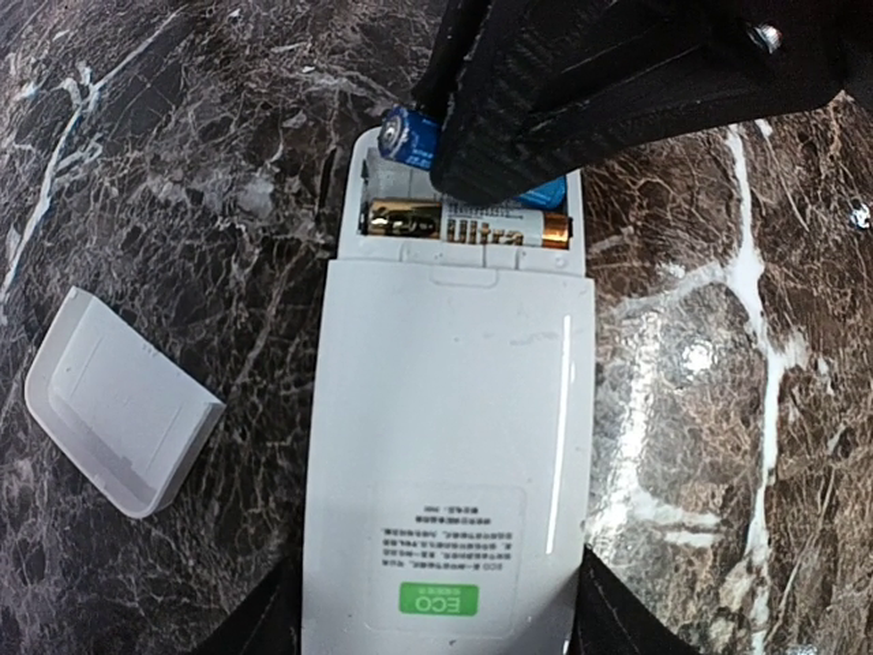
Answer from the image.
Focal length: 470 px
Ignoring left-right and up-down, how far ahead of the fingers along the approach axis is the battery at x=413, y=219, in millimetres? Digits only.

33

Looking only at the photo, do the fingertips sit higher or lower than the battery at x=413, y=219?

lower

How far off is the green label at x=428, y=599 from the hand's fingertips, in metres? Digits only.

0.015

